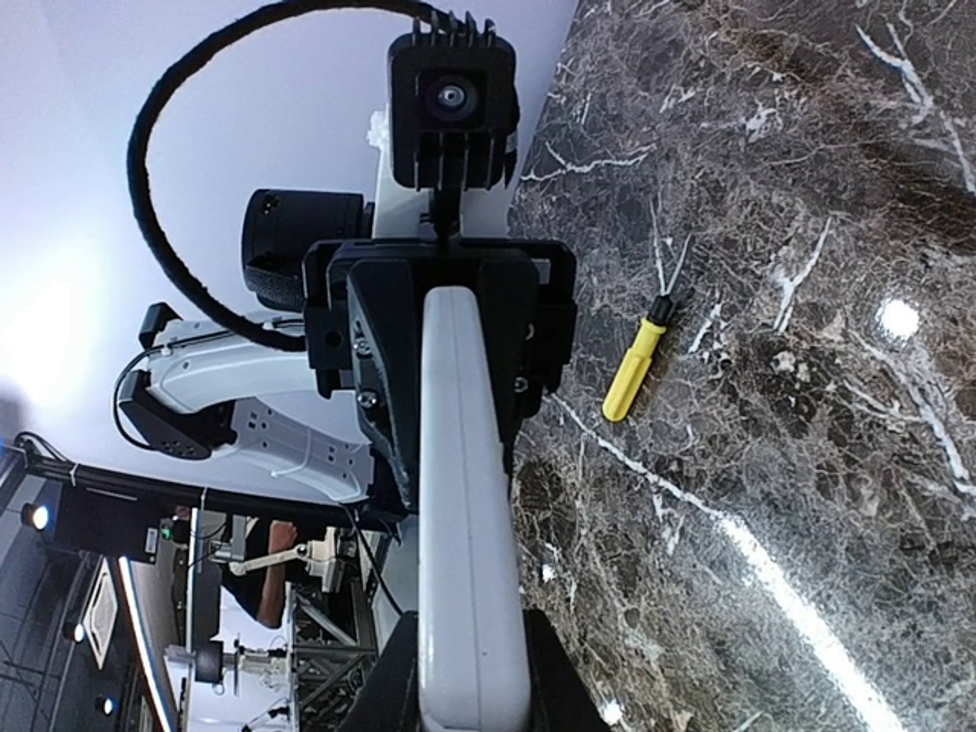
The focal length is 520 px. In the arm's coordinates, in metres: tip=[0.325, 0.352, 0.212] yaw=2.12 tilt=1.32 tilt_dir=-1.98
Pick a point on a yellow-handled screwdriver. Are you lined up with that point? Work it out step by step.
Yellow-handled screwdriver: pixel (635, 365)
Where the gripper would land if lowered vertically: (897, 567)
Gap right in the image ≈ -0.149 m
Gap up in the image ≈ 0.166 m
Image right, in the arm's axes = (cos(yaw), sin(yaw)) = (cos(2.12), sin(2.12)) = (-0.522, 0.853)
Image up, in the arm's axes = (-sin(yaw), cos(yaw)) = (-0.853, -0.522)
Move = gap right * image right + gap up * image up = -0.149 * (-0.522, 0.853) + 0.166 * (-0.853, -0.522) = (-0.064, -0.214) m
Target = tip + move = (0.325, 0.352) + (-0.064, -0.214) = (0.261, 0.138) m
Distance to move = sqrt((-0.064)^2 + (-0.214)^2) = 0.223 m
Lined up (within 0.02 m)? 0.223 >= 0.02, so no
